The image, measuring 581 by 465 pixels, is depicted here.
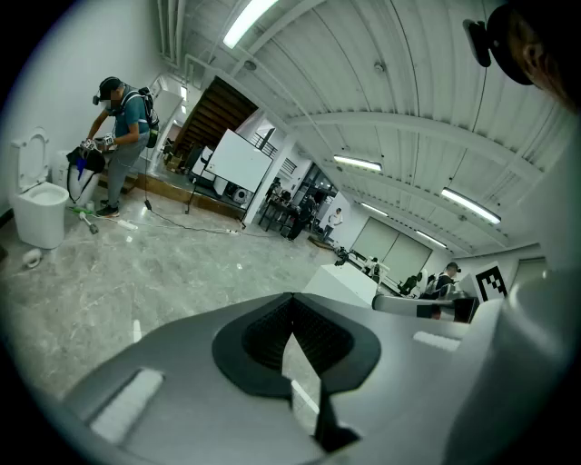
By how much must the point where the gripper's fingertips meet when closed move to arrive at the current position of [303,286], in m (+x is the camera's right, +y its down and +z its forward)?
(0.167, 0.904, 2.008)

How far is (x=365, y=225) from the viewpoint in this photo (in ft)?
21.522

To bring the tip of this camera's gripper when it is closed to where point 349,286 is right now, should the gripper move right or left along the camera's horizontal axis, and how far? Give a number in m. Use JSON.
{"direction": "right", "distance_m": 0.636}

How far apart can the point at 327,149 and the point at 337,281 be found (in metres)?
3.681

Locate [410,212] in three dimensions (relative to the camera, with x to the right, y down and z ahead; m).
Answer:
(4.290, -0.548, 4.048)

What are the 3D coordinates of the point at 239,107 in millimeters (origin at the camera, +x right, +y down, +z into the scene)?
(-1368, -3072, 2667)

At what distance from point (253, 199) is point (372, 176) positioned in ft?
10.769

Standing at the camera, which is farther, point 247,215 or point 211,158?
point 247,215

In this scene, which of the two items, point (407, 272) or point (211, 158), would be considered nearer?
point (211, 158)

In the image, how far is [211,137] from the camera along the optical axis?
3.504m

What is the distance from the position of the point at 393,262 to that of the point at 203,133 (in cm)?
917.0

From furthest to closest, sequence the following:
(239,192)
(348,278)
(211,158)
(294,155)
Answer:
(294,155) > (239,192) > (211,158) > (348,278)

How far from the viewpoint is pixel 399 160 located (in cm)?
218.1

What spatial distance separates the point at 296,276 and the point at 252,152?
2626 mm

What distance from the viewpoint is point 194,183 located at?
2980mm

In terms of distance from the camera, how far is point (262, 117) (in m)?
2.784

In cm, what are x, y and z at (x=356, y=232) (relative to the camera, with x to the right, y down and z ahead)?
(317.6, 24.8, 647.2)

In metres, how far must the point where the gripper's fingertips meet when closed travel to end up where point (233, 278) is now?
1.590

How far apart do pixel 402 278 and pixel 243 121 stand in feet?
28.717

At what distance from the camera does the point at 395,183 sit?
2.881 m

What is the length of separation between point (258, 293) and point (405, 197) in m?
4.595

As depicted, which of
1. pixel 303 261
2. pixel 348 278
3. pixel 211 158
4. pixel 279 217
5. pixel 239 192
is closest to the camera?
pixel 348 278

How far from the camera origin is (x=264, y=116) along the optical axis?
9.158 ft

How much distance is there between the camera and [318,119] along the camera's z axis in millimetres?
2283

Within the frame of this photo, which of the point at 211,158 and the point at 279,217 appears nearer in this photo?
the point at 211,158

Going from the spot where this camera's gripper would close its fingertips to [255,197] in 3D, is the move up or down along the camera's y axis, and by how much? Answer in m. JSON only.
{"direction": "up", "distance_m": 0.852}

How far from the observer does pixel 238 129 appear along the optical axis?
345.6cm
